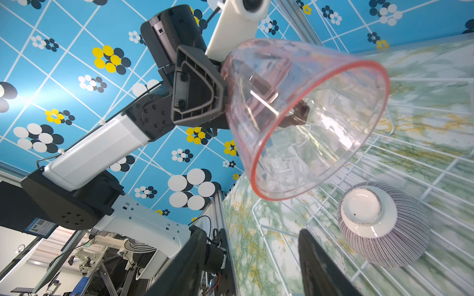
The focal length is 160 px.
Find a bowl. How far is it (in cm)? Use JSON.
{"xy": [382, 221], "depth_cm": 21.7}
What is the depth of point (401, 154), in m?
0.30
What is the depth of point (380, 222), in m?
0.22
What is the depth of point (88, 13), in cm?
48.3
